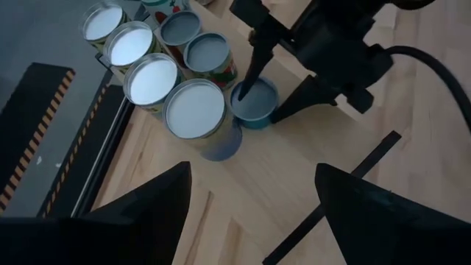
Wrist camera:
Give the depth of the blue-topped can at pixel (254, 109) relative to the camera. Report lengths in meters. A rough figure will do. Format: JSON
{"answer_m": 0.31}
